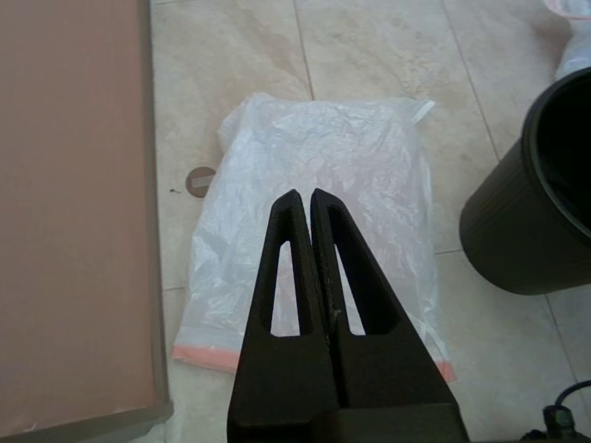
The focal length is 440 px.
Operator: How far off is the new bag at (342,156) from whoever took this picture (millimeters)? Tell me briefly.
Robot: The z-distance from the camera to the new bag at (342,156) is 671 millimeters.
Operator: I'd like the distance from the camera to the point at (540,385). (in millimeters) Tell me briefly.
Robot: The camera sees the point at (540,385) at a depth of 668 millimeters.
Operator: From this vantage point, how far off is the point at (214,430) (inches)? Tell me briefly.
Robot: In camera coordinates, the point at (214,430) has a depth of 24.2 inches.
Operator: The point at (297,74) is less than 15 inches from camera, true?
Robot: No.
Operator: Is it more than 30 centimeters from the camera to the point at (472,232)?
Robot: Yes.
